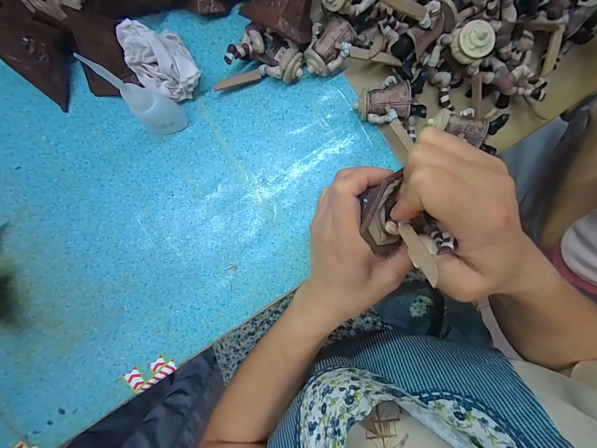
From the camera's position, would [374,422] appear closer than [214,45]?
Yes

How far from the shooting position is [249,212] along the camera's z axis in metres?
0.26

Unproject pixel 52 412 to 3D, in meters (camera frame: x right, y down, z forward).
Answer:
(-0.255, 0.195, 0.271)

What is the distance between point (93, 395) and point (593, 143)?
57.3cm

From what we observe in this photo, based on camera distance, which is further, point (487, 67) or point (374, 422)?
point (487, 67)

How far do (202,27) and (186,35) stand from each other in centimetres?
1.8

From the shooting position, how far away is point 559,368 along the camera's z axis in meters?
0.24

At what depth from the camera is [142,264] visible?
262 millimetres

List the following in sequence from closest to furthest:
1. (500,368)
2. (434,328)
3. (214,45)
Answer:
1. (500,368)
2. (214,45)
3. (434,328)

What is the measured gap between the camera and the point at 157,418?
0.64 meters

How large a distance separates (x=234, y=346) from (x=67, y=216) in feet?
0.98

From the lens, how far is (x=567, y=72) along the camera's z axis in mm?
251

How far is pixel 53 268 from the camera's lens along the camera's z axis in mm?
265

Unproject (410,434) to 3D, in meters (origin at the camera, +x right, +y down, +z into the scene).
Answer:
(0.081, 0.151, 0.187)

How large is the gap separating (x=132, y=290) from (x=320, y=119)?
0.835 feet

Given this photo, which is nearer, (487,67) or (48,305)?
(487,67)

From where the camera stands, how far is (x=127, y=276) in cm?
26.3

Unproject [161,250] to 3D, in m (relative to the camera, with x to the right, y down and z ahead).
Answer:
(-0.137, 0.026, 0.262)

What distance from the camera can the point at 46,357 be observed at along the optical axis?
0.27 meters

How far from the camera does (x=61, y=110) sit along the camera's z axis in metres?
0.26

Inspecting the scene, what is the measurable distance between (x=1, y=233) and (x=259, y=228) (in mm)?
263

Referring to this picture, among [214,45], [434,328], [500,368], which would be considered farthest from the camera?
[434,328]

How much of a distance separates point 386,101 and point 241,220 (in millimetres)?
173
